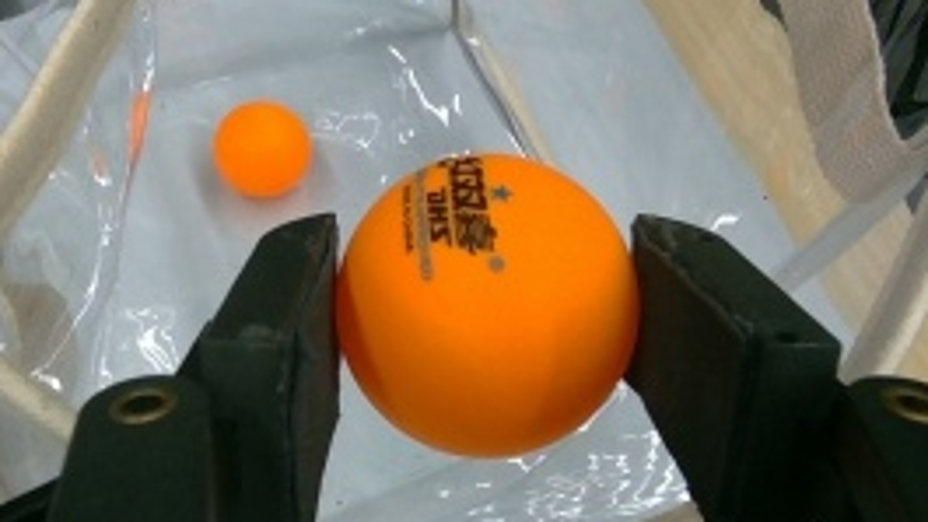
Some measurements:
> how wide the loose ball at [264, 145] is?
Roughly 4 centimeters
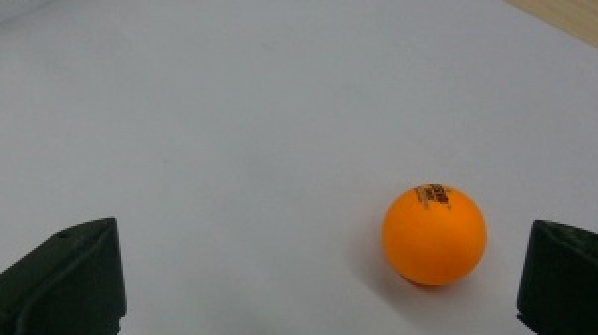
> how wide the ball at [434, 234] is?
Roughly 4 centimeters
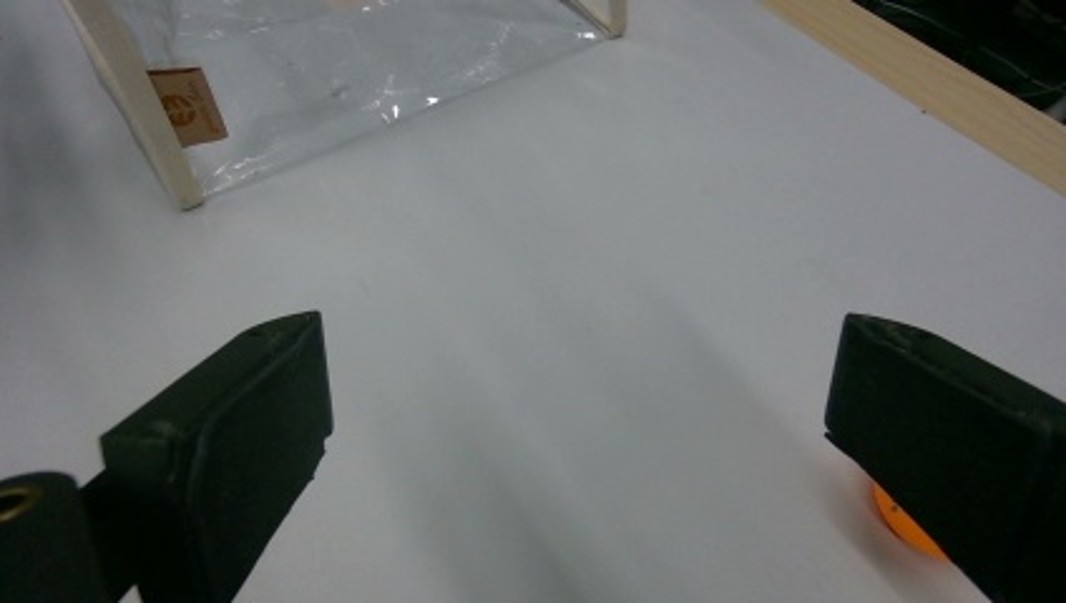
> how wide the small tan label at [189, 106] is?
Roughly 2 centimeters
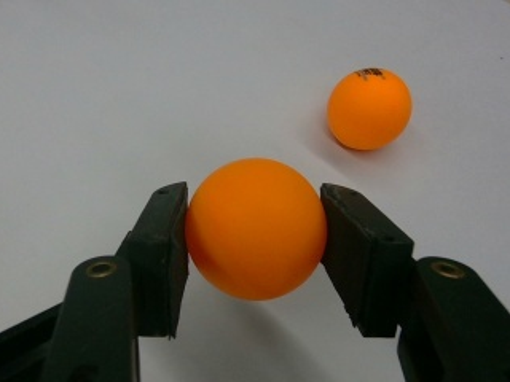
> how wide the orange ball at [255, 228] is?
Roughly 3 centimeters
